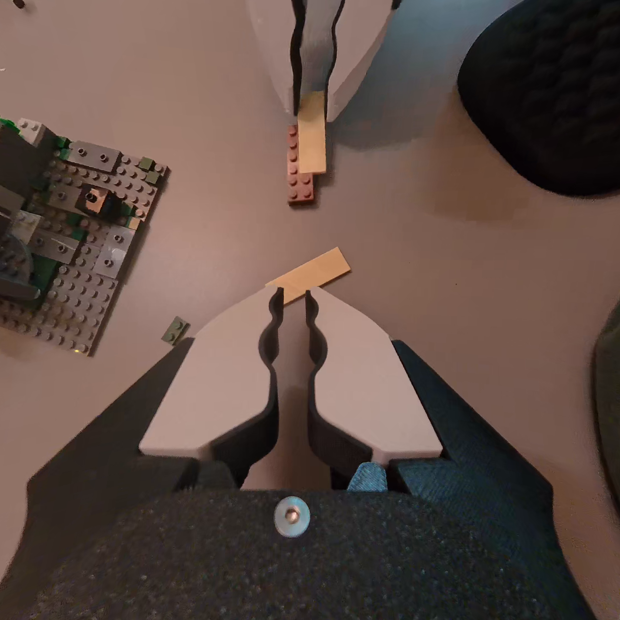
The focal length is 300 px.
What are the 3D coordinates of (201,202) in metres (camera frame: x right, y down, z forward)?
(-0.070, -0.069, 0.188)

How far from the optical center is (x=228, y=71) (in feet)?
0.670

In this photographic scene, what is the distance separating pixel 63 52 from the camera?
21.2cm

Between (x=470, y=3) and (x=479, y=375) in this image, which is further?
(x=470, y=3)

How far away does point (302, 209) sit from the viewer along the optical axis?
185mm

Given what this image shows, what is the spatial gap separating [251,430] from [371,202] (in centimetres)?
15.8

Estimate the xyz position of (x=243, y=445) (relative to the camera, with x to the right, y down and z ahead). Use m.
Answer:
(-0.015, 0.031, 0.067)

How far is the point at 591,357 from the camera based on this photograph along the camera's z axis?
0.540 feet

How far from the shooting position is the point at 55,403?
16.7 centimetres

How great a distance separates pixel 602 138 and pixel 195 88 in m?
0.245

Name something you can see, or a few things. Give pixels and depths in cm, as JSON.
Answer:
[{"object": "tile", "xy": [312, 144], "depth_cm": 18.1}, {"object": "partly built model", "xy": [68, 263], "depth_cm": 17.5}, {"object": "small green plate", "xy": [175, 330], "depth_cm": 17.0}, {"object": "brown plate", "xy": [301, 182], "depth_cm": 18.2}, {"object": "black cushion", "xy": [564, 71], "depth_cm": 17.4}]

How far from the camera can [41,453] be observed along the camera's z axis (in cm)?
16.2

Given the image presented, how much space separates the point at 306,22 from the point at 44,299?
0.833 ft

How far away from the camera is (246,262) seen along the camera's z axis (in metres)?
0.180

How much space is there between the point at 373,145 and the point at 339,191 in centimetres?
3.8

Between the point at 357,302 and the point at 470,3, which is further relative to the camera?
the point at 470,3

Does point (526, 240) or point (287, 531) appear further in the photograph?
point (526, 240)

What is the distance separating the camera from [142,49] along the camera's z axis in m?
0.210
